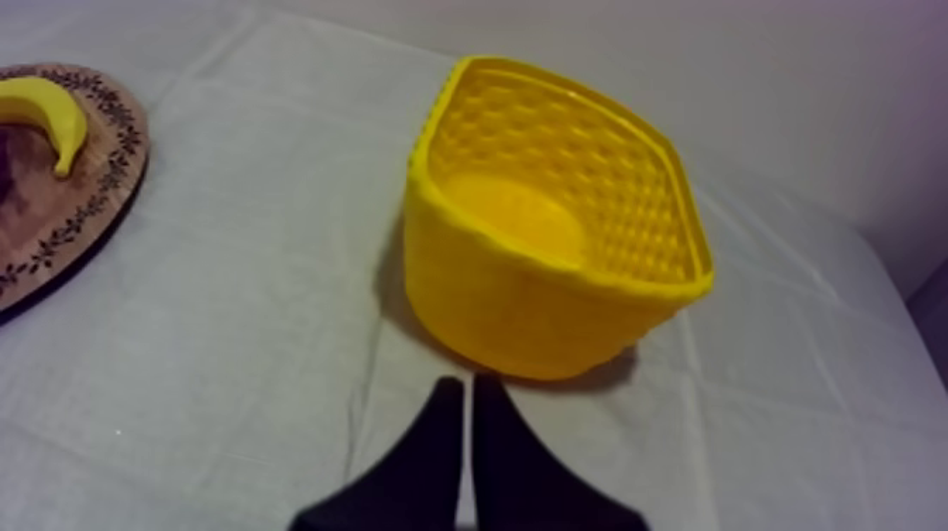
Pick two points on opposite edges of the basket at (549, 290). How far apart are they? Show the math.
Real size ≈ 15.9 cm
Edges: (408, 168), (694, 301)
Apparent size = √((694 − 408)² + (301 − 168)²) = 315 px
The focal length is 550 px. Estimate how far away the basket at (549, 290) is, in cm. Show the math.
Depth = focal length × real size / apparent size = 550 × 15.9 / 315 = 27.8 cm
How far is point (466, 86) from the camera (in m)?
0.377
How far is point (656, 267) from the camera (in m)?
0.356
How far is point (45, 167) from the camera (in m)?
0.296
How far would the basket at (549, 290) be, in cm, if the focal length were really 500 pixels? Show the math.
Depth = focal length × real size / apparent size = 500 × 15.9 / 315 = 25.2 cm
